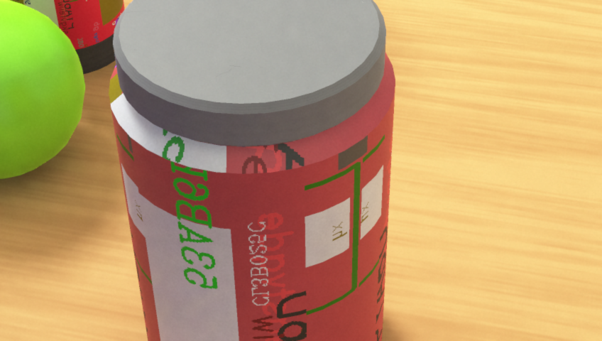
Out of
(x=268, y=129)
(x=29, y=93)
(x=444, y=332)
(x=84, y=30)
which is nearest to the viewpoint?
(x=268, y=129)

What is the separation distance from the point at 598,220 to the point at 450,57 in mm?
126

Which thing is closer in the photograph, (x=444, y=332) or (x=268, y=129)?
(x=268, y=129)

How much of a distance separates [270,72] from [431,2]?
29.8 cm

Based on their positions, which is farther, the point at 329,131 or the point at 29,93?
the point at 29,93

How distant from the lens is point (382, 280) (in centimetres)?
37.7

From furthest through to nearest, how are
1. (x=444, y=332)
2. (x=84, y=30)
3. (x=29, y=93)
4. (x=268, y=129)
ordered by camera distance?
(x=84, y=30)
(x=29, y=93)
(x=444, y=332)
(x=268, y=129)

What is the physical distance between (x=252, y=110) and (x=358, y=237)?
6.5 cm

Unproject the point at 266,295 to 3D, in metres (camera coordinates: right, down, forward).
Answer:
(-0.010, 0.038, 0.338)

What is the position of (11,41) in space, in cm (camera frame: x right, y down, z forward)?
(-11.6, -5.2, 44.6)

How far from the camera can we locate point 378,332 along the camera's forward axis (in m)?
0.39

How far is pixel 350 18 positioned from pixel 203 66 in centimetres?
4.7

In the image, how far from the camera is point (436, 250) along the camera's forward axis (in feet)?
1.48

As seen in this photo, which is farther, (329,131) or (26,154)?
(26,154)

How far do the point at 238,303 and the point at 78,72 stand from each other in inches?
6.75

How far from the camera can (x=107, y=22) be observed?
53.6cm

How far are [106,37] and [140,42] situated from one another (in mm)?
228

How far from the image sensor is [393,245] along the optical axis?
45.3 centimetres

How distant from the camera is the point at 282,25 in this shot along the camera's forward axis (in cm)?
32.4

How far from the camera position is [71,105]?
1.522ft

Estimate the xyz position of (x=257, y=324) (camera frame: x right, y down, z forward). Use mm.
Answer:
(-14, 48, 346)

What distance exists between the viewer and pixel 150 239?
1.121 ft

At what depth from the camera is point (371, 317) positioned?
376mm
